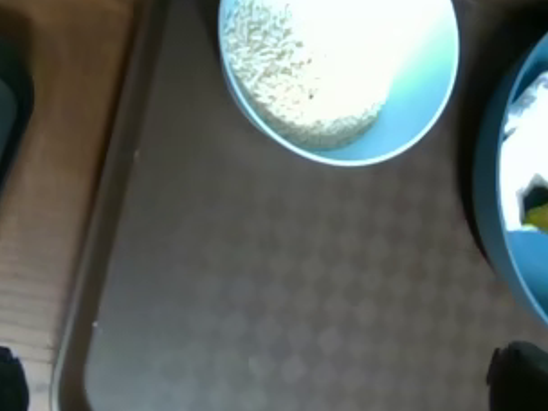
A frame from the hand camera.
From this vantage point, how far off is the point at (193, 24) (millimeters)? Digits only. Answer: 289
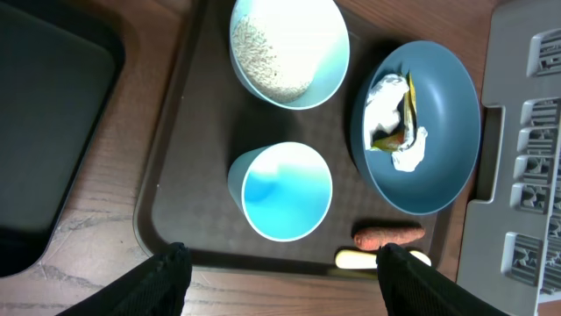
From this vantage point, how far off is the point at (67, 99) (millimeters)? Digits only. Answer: 223
